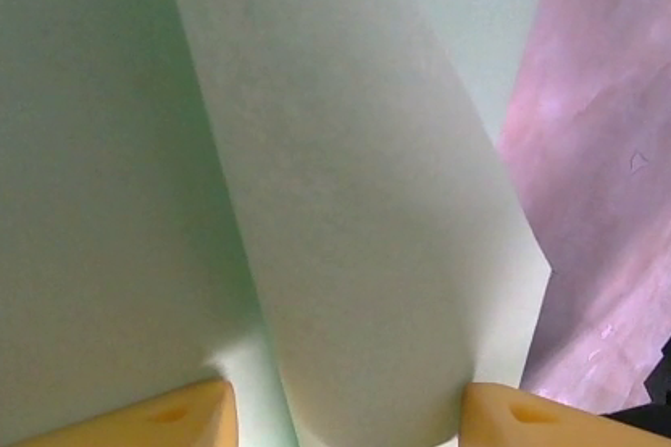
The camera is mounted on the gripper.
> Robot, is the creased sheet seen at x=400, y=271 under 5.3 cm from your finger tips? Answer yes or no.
Yes
